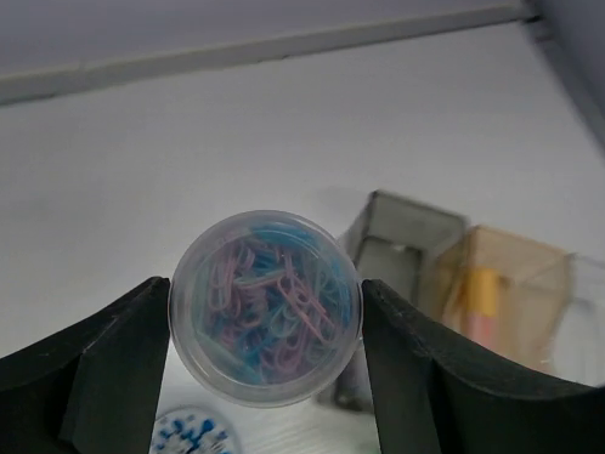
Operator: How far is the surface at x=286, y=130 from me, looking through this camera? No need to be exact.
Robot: 43 centimetres.
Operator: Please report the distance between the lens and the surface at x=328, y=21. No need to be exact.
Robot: 50 centimetres.
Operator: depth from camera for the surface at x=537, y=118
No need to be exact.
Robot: 50 centimetres.
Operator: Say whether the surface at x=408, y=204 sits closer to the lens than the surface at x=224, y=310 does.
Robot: No.
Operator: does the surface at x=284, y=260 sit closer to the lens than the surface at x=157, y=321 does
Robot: No.
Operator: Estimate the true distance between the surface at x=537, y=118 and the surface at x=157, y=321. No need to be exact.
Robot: 49 centimetres.
